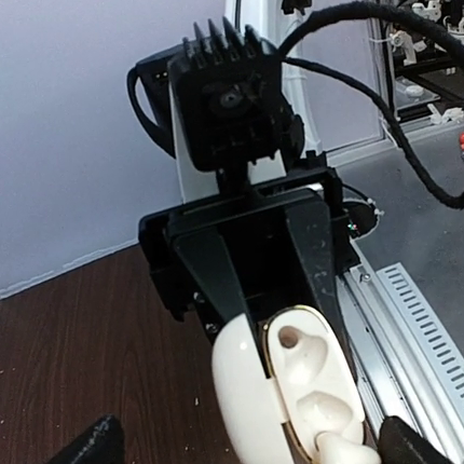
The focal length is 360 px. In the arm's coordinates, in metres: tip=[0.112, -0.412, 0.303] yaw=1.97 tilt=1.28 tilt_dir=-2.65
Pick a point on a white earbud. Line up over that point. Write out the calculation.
White earbud: pixel (349, 463)
Going straight down, the gripper lands at: (250, 438)
Error right in the picture ~ 0.026 m
Error up in the picture ~ -0.010 m
Picture right, in the arm's axes = (cos(yaw), sin(yaw)) = (cos(1.97), sin(1.97)) = (-0.389, 0.921)
Picture up, in the arm's axes = (-sin(yaw), cos(yaw)) = (-0.921, -0.389)
Move = error right * picture right + error up * picture up = 0.026 * (-0.389, 0.921) + (-0.010) * (-0.921, -0.389) = (-0.001, 0.028) m
Target = tip + move = (0.112, -0.412) + (-0.001, 0.028) = (0.111, -0.384) m
Distance to move = sqrt((-0.001)**2 + 0.028**2) = 0.028 m
Lined up to begin with (within 0.02 m)? 0.028 >= 0.02, so no
